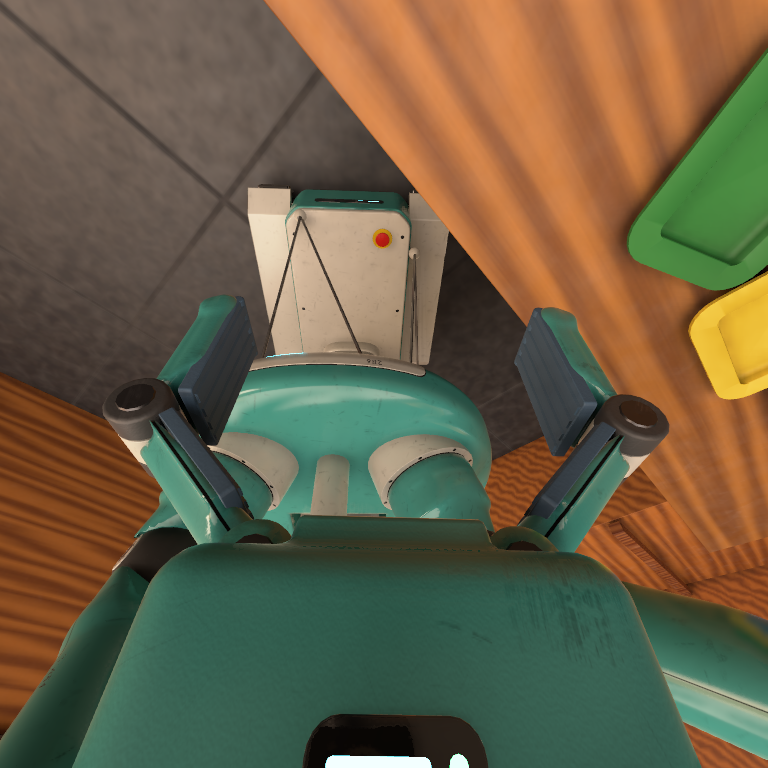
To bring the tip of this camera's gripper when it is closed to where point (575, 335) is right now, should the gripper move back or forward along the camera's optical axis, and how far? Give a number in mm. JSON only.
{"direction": "back", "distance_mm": 19}

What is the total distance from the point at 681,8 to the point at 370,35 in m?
0.237

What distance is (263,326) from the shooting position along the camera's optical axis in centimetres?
133.0

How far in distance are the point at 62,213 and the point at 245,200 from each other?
521 millimetres

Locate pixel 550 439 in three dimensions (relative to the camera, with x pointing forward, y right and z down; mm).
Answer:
(113, 50, 17)

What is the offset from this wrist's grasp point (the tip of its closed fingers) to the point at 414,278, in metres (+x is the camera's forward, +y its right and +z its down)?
(0.727, 0.068, -0.221)

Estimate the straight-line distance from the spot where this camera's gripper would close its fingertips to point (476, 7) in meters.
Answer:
0.311

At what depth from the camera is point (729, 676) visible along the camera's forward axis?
253mm

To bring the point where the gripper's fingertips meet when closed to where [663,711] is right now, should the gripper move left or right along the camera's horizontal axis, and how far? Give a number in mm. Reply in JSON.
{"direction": "right", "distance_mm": 31}

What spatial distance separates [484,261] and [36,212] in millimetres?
1307

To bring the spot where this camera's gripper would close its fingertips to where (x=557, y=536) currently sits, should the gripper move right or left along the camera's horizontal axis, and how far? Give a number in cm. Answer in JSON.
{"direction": "right", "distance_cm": 3.4}

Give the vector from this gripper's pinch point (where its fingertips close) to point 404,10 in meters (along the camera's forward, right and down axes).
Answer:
(0.150, 0.014, -0.262)

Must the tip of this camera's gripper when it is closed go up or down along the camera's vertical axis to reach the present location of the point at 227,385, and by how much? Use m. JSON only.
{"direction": "down", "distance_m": 0.020}

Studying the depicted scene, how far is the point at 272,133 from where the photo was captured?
942 millimetres

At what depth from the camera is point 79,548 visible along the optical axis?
1.354 metres

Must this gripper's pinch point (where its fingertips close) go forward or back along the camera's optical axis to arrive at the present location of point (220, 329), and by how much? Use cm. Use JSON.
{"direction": "back", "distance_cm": 2.3}

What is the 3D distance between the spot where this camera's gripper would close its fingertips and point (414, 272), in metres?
0.782

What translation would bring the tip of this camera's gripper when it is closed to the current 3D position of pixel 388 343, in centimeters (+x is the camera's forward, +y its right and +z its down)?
(98.4, 1.2, -10.0)

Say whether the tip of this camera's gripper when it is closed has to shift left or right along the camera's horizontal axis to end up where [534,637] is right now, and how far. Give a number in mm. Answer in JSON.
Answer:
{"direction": "right", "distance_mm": 17}

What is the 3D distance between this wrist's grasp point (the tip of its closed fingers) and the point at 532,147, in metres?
0.320
